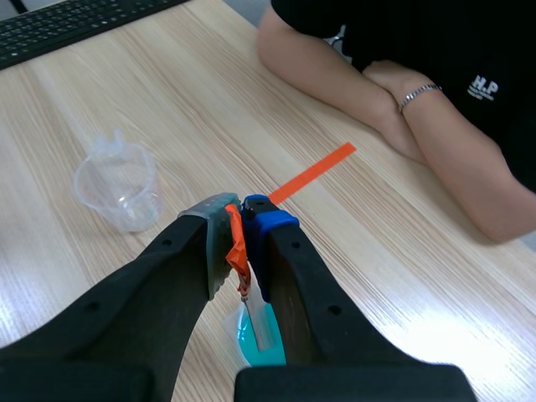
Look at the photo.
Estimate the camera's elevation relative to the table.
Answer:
The lens's height over the table is 16.2 inches.
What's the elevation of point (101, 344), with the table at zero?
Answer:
Measured up from the table, point (101, 344) is at 13.7 inches.
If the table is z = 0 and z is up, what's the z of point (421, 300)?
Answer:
Relative to the table, the height of point (421, 300) is 0.0 inches.
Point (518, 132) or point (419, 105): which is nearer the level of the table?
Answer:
Of point (518, 132) and point (419, 105), point (419, 105) is lower.
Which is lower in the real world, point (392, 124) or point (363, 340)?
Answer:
The one that's lower is point (392, 124).
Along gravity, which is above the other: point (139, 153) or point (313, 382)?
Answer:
The one that's higher is point (313, 382).
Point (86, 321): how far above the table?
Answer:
Measured up from the table, point (86, 321) is at 13.7 inches.
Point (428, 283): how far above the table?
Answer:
Relative to the table, the height of point (428, 283) is 0.0 inches.
